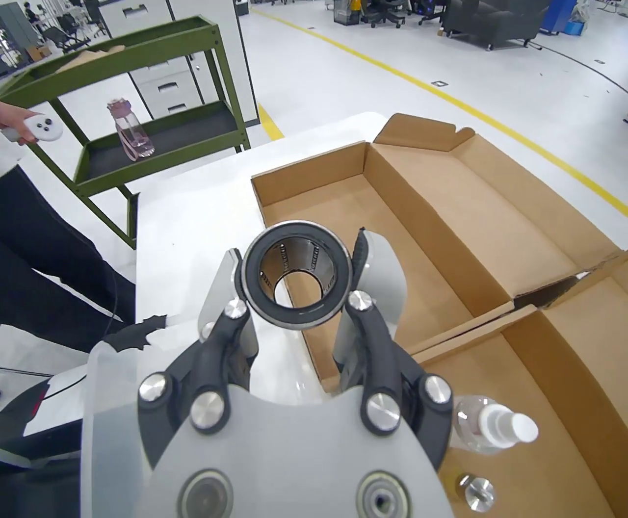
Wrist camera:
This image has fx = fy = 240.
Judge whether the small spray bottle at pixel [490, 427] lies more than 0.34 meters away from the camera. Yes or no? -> No.
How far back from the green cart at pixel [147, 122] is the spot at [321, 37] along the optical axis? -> ~2.252 meters.
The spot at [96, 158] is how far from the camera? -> ~0.960 meters.
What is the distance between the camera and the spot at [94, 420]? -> ~0.190 meters.
